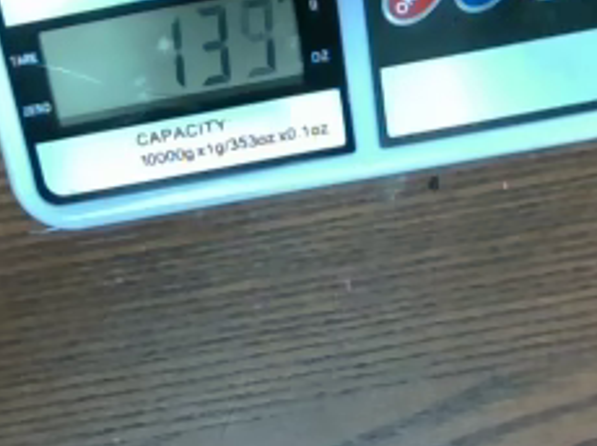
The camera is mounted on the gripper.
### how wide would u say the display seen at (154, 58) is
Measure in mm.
I'd say 19 millimetres.

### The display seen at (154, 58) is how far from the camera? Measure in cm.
Maybe 17 centimetres.

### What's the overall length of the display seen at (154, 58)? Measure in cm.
Approximately 5 centimetres.

